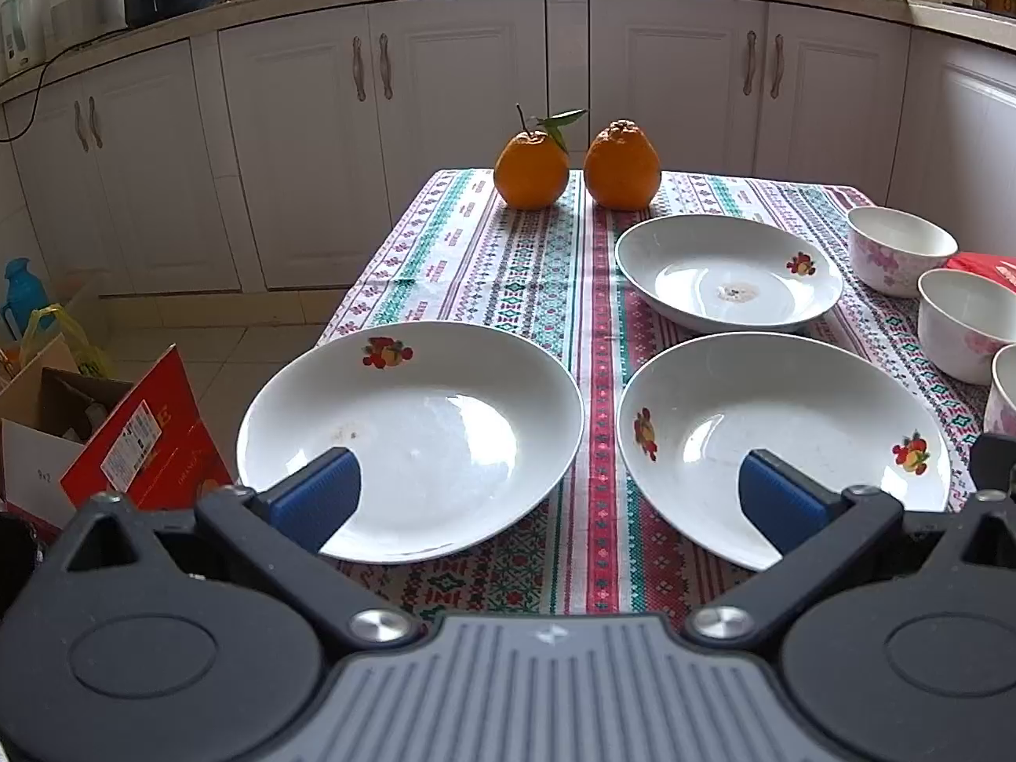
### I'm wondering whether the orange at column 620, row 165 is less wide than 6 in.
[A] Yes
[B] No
A

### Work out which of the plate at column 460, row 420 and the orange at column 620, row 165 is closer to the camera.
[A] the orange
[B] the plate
B

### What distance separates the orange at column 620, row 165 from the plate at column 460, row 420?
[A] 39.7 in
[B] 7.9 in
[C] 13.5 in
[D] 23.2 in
C

